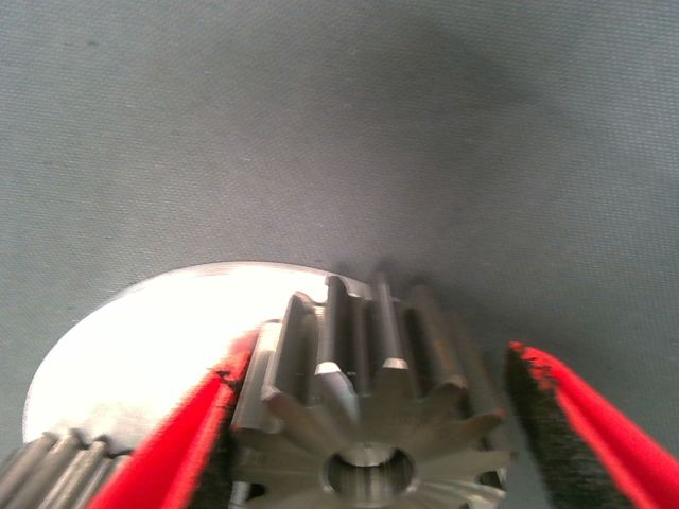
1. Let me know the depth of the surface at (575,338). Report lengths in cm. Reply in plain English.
10.6 cm or so.
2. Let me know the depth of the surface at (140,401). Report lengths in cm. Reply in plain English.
10.5 cm or so.
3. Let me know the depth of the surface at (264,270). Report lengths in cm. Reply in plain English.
9.3 cm or so.
